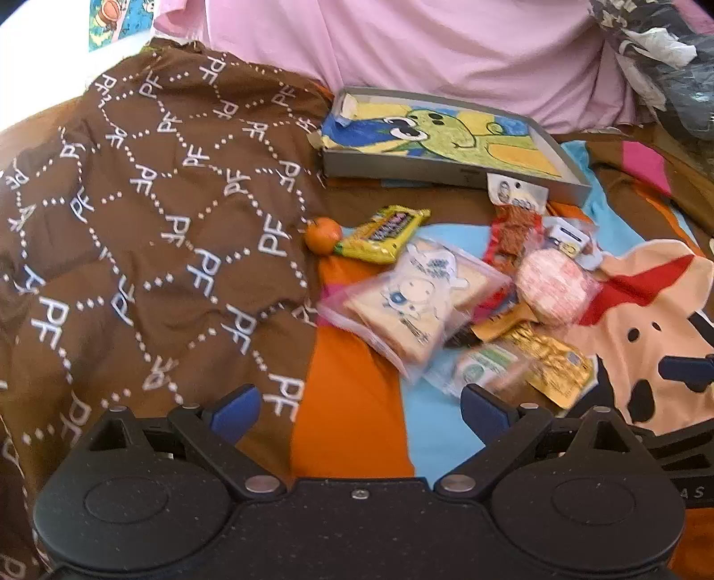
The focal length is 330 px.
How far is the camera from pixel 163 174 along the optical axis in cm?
27.0

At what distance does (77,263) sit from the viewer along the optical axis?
0.190 m

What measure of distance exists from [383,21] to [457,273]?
455 millimetres

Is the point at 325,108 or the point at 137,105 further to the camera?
the point at 325,108

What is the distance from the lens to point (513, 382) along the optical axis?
200mm

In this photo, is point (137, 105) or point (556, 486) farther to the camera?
point (137, 105)

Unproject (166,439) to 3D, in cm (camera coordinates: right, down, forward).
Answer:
(-5.4, 3.6, 7.7)

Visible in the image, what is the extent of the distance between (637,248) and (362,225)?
1.116 ft

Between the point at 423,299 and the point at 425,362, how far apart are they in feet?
0.168

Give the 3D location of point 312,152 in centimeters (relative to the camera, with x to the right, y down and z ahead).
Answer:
(-5.5, -17.8, 34.8)

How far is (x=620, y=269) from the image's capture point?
0.982 ft

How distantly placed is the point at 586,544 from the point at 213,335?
0.226 meters

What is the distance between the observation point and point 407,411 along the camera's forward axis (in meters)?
0.217

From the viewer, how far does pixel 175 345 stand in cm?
20.4

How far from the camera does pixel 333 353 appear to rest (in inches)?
9.27

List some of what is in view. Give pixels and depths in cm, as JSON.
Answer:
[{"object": "shallow grey tray", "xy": [402, 170], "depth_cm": 34.1}, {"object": "gold foil pouch", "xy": [554, 364], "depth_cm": 22.7}, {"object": "bagged bread slice", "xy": [411, 304], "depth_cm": 24.9}, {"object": "round pink-wrapped cake", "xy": [554, 286], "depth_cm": 26.3}, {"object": "yellow candy bar", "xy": [384, 234], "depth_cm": 29.6}, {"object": "brown patterned cloth", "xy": [147, 232], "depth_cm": 24.9}]

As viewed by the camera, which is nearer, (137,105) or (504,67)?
(137,105)

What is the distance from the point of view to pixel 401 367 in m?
0.226
